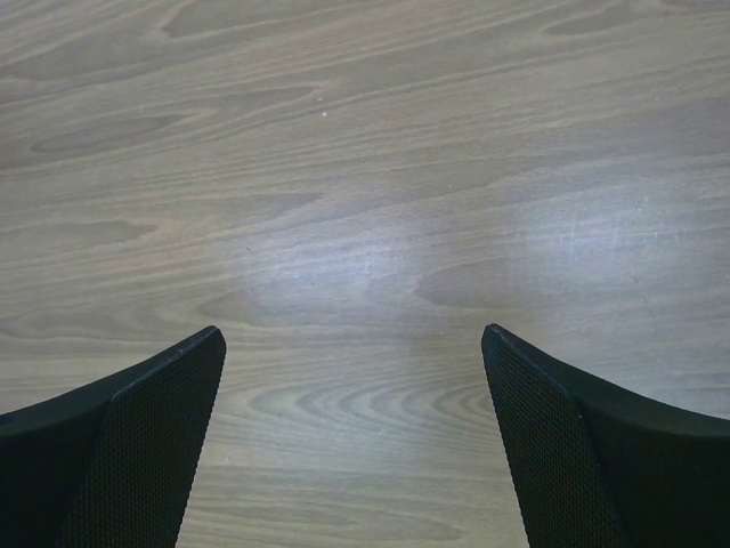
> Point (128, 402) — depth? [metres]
Looks like 0.091m.
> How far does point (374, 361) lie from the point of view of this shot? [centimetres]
Close to 27.9cm.
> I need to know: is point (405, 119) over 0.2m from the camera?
yes
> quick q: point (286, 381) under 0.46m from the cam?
yes
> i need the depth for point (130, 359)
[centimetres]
Somewhere near 33.7cm.
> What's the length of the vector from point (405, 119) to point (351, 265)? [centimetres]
They're about 9.7cm apart.
